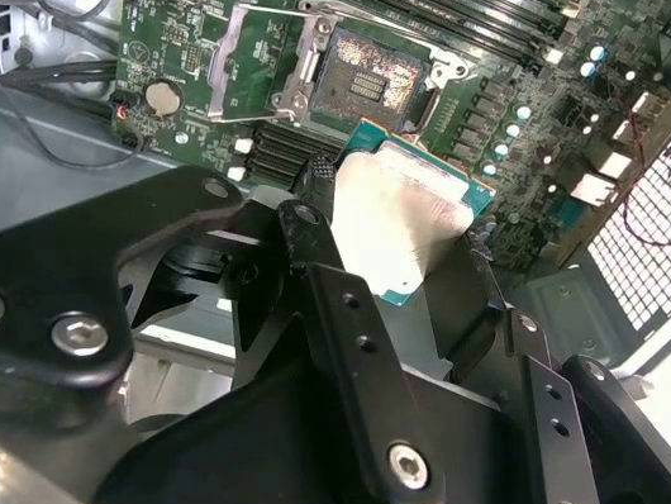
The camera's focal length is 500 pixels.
### Give me the depth of the cpu cover @ (222,66). Give it in cm.
25.7

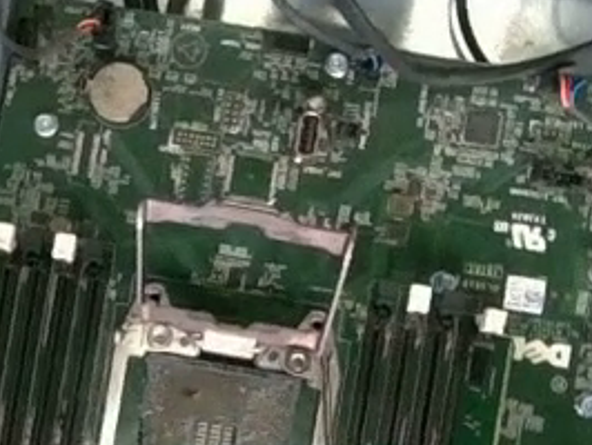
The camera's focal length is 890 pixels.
### Give me the depth of the spot at (581,199). Give it in cm.
30.2

